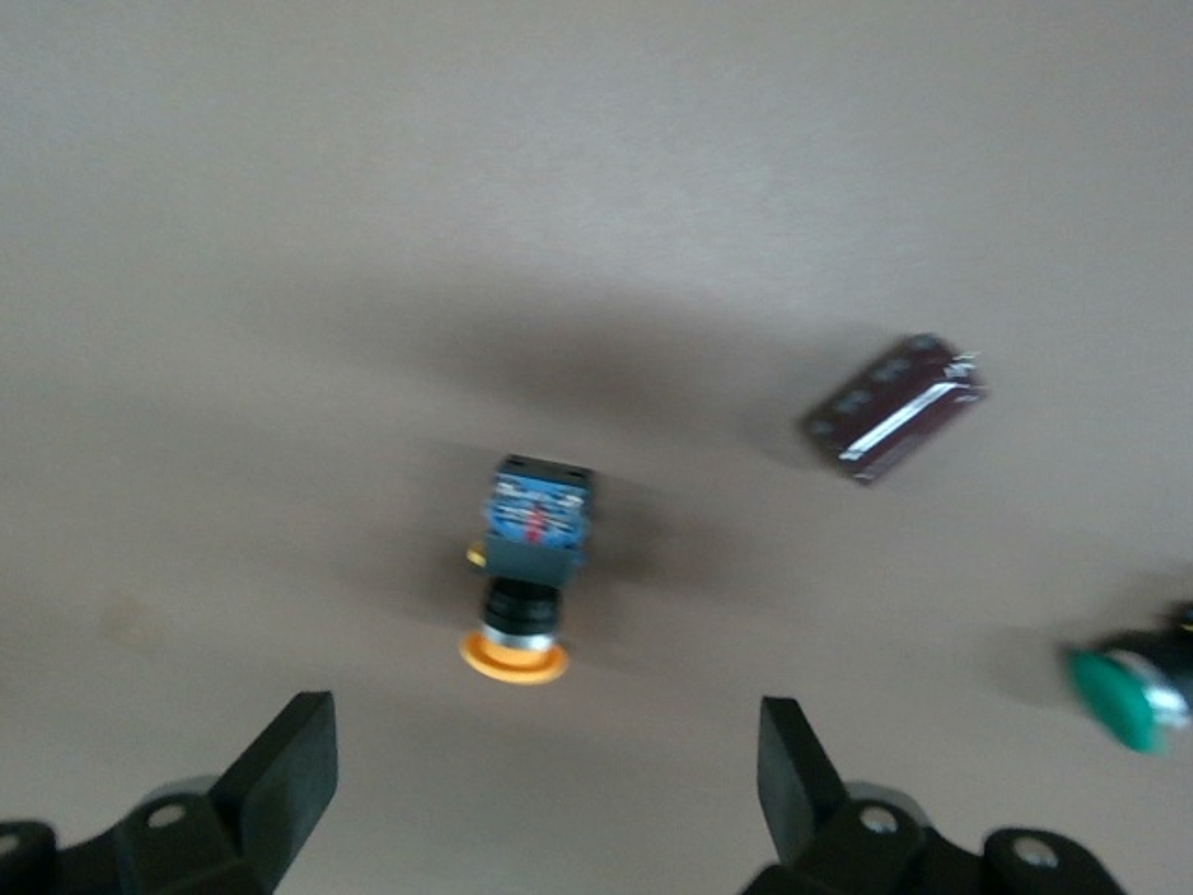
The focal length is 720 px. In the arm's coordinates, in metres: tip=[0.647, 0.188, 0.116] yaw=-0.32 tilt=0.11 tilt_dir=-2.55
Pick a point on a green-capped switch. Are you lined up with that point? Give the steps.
Green-capped switch: pixel (1126, 687)
Spot straight below the gripper: (591, 540)
Gap right in the picture ≈ 0.195 m
Gap up in the picture ≈ -0.046 m
Picture right, in the arm's axes = (cos(yaw), sin(yaw)) = (cos(-0.32), sin(-0.32)) = (0.949, -0.315)
Picture up, in the arm's axes = (-sin(yaw), cos(yaw)) = (0.315, 0.949)
Move = gap right × picture right + gap up × picture up = 0.195 × (0.949, -0.315) + (-0.046) × (0.315, 0.949) = (0.171, -0.105) m
New position = tip + move = (0.647, 0.188) + (0.171, -0.105) = (0.818, 0.083) m
Length of the move = √(0.171² + (-0.105)²) = 0.201 m
Lined up (within 0.02 m)? 0.201 ≥ 0.02, so no
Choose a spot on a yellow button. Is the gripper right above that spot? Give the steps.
Yellow button: pixel (530, 569)
Spot straight below the gripper: (591, 540)
Gap right in the picture ≈ -0.020 m
Gap up in the picture ≈ -0.001 m
Picture right, in the arm's axes = (cos(yaw), sin(yaw)) = (cos(-0.32), sin(-0.32)) = (0.949, -0.315)
Picture up, in the arm's axes = (-sin(yaw), cos(yaw)) = (0.315, 0.949)
Move = gap right × picture right + gap up × picture up = -0.020 × (0.949, -0.315) + (-0.001) × (0.315, 0.949) = (-0.019, 0.005) m
New position = tip + move = (0.647, 0.188) + (-0.019, 0.005) = (0.628, 0.193) m
Length of the move = √((-0.019)² + 0.005²) = 0.01965 m
Lined up (within 0.02 m)? 0.01965 < 0.02, so yes
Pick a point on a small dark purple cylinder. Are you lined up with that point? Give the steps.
Small dark purple cylinder: pixel (891, 407)
Spot straight below the gripper: (591, 540)
Gap right in the picture ≈ 0.103 m
Gap up in the picture ≈ 0.056 m
Picture right, in the arm's axes = (cos(yaw), sin(yaw)) = (cos(-0.32), sin(-0.32)) = (0.949, -0.315)
Picture up, in the arm's axes = (-sin(yaw), cos(yaw)) = (0.315, 0.949)
Move = gap right × picture right + gap up × picture up = 0.103 × (0.949, -0.315) + 0.056 × (0.315, 0.949) = (0.115, 0.021) m
New position = tip + move = (0.647, 0.188) + (0.115, 0.021) = (0.762, 0.209) m
Length of the move = √(0.115² + 0.021²) = 0.117 m
Lined up (within 0.02 m)? 0.117 ≥ 0.02, so no
